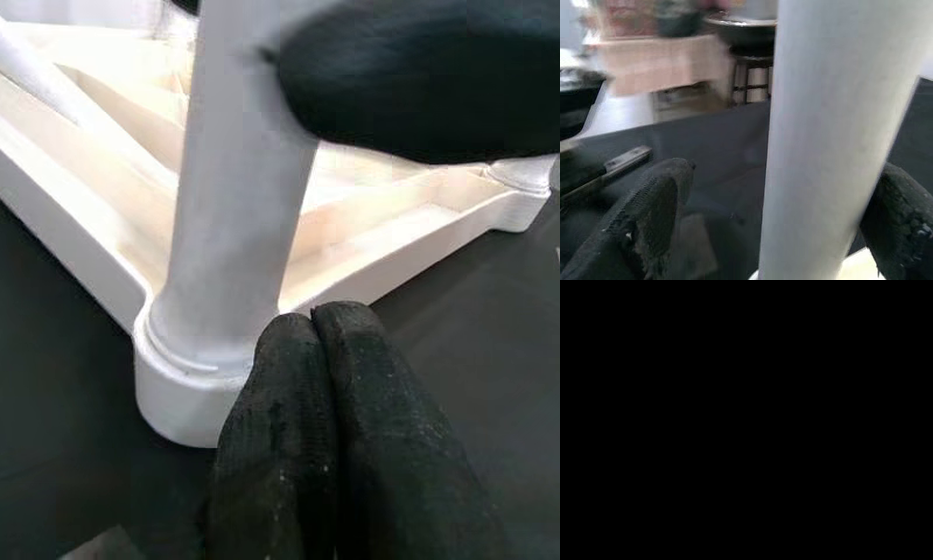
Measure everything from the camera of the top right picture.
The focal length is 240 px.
Is the distance from the camera to pixel (665,128) greater than the distance to pixel (911,219)? Answer: yes
what is distance of the leg at (834,134) to the camera
(in centimeters) Answer: 5.7
How far is pixel (665,266) from where the picture was taken? (in centimeters) Answer: 6.5
What's the distance from my viewpoint to pixel (734,150)? (in centimeters) Answer: 35.4
Quick check: how far is pixel (658,223) from the leg at (834,134)? (in centimeters) Answer: 5.4
